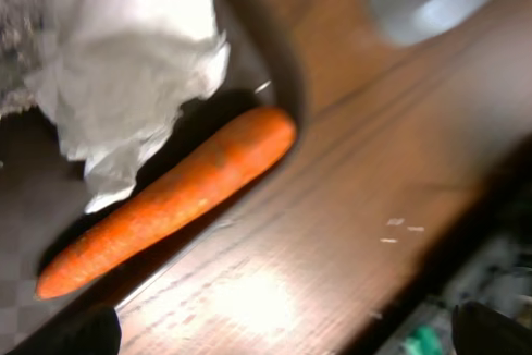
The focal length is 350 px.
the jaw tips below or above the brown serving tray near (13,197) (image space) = Below.
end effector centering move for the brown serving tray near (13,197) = 11.6cm left / 0.6cm up.
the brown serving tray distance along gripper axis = 6.3cm.
